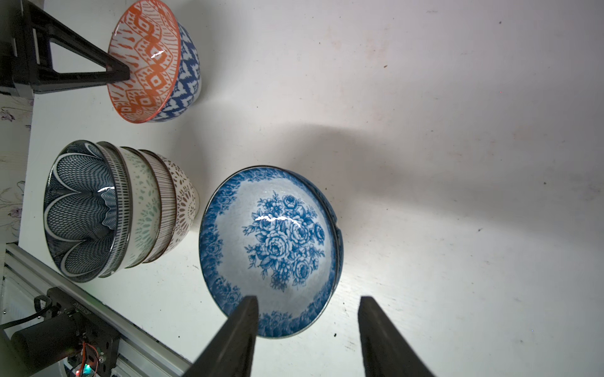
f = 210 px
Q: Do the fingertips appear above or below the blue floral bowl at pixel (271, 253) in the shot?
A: Below.
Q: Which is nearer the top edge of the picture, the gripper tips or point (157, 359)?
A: The gripper tips.
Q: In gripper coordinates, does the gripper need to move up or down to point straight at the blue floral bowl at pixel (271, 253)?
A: Down.
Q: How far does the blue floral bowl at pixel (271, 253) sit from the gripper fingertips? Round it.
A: 12 cm.
